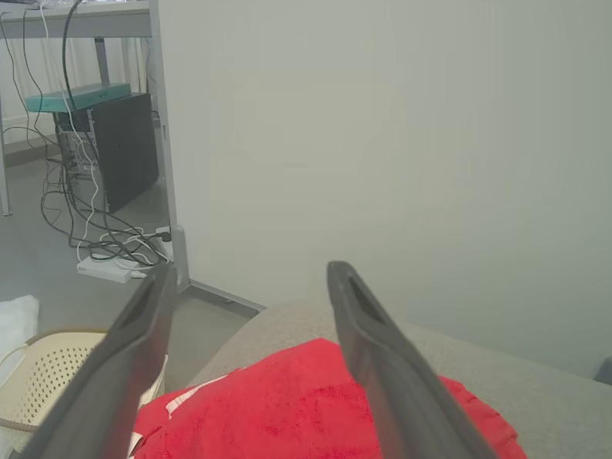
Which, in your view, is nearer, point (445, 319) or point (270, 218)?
point (445, 319)

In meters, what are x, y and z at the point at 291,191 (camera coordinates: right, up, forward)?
(-0.031, 0.079, 0.788)

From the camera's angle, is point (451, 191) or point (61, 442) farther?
point (451, 191)

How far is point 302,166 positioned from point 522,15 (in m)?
0.401

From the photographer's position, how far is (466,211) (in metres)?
0.666

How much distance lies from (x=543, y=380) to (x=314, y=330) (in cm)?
24.9

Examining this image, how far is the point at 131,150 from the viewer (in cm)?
166.0

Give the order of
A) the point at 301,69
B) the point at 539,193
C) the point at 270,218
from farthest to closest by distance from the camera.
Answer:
1. the point at 270,218
2. the point at 301,69
3. the point at 539,193

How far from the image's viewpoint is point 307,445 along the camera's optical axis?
0.241 m

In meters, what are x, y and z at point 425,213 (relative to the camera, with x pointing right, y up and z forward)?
(0.208, 0.027, 0.695)

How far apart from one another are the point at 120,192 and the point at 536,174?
5.088ft

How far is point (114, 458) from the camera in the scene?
5.8 cm

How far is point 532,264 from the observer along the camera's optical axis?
2.152ft

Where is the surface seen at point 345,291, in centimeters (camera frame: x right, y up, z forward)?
(0.9, -1.5, 9.1)

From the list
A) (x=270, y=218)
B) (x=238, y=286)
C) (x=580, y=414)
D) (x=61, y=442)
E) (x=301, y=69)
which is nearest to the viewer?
(x=61, y=442)

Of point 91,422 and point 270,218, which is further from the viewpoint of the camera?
point 270,218

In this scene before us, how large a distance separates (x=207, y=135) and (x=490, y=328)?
689 millimetres

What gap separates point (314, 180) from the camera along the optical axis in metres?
0.755

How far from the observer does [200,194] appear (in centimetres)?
89.8

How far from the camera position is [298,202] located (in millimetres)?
792

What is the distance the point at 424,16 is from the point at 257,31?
0.934 feet

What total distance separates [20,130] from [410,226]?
253.2cm

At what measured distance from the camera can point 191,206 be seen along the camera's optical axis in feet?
3.041
